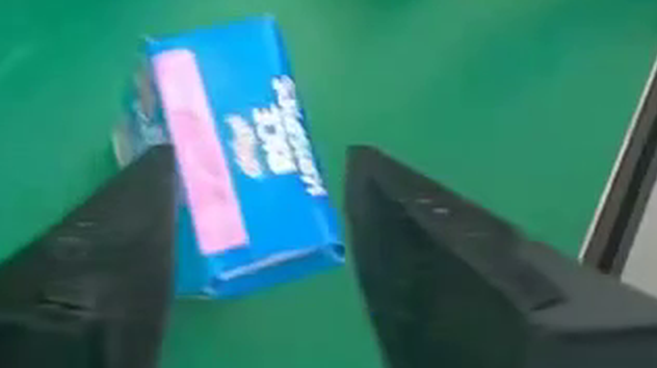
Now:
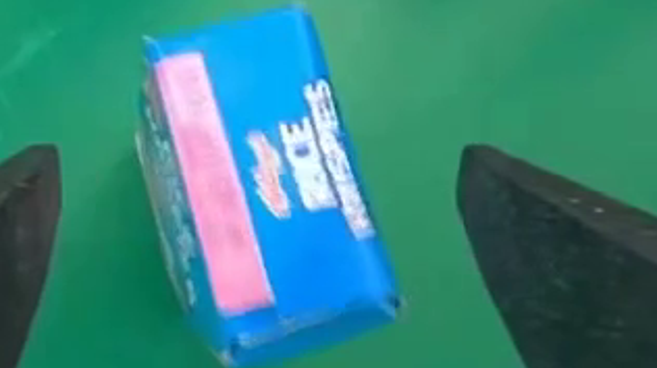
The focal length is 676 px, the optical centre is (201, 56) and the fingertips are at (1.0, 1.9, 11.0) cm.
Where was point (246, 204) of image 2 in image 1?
[227, 169]
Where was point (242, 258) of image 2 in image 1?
[224, 211]
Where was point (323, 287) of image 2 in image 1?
[285, 234]
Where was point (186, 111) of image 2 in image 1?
[178, 96]
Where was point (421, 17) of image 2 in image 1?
[363, 37]
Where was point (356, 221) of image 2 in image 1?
[311, 184]
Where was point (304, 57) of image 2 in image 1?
[272, 57]
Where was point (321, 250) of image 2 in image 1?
[284, 205]
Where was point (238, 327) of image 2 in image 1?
[218, 264]
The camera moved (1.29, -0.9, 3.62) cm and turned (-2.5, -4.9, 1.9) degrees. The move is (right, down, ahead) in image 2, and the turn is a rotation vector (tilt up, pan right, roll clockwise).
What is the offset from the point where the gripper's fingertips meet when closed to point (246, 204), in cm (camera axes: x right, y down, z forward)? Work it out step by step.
Same point in image 1: (227, 169)
Lens distortion: small
With the camera's turn undone = (227, 169) rotated by (2.5, 4.9, -1.9) degrees = (288, 138)
Parallax in y = 138 - 204 = -66 px
Pixels from centre = 138 - 56 = 82 px
Depth = (focal length * move down - pixels from centre * move ahead) / parallax = (676 * (-0.9) - 82 * 3.62) / (-66) = (-608.4 - 296.84) / (-66) = -905.24 / (-66) = 13.7 cm
Right of the camera = (x - centre x) * depth / focal length = (246 - 201) * 13.7 / 676 = 0.9 cm
Down from the camera = (y - centre y) * depth / focal length = (204 - 56) * 13.7 / 676 = 3.0 cm
Offset = (right, down, depth) - fingertips = (0.9, 3.0, 13.7) - (1.0, 1.9, 11.0) = (-0.1, 1.1, 2.7) cm
Is that point where the fingertips would close? no
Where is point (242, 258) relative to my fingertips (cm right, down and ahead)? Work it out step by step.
Same point in image 1: (224, 211)
Lens distortion: small
With the camera's turn undone = (224, 211) rotated by (2.5, 4.9, -1.9) degrees = (286, 179)
Parallax in y = 179 - 258 = -79 px
Pixels from centre = 179 - 56 = 123 px
Depth = (focal length * move down - pixels from centre * move ahead) / parallax = (676 * (-0.9) - 123 * 3.62) / (-79) = (-608.4 - 445.26) / (-79) = -1053.66 / (-79) = 13.3 cm
Right of the camera = (x - centre x) * depth / focal length = (242 - 201) * 13.3 / 676 = 0.8 cm
Down from the camera = (y - centre y) * depth / focal length = (258 - 56) * 13.3 / 676 = 4.0 cm
Offset = (right, down, depth) - fingertips = (0.8, 4.0, 13.3) - (1.0, 1.9, 11.0) = (-0.2, 2.1, 2.3) cm
Is that point where the fingertips would close? no
